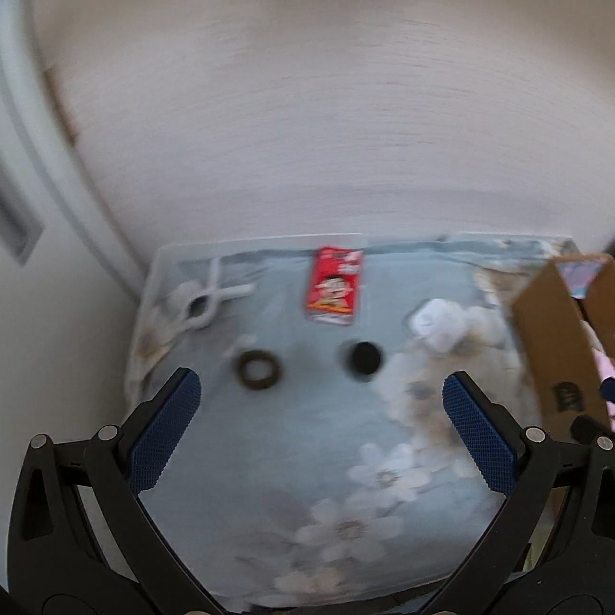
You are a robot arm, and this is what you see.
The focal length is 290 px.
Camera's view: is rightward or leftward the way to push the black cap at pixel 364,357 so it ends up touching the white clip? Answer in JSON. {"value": "leftward"}
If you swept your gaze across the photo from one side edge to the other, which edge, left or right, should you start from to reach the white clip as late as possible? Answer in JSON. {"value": "right"}
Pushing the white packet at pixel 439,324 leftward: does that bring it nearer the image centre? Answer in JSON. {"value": "yes"}
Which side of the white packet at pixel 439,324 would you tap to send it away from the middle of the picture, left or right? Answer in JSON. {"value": "left"}
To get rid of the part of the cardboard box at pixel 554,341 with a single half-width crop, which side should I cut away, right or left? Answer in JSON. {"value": "right"}
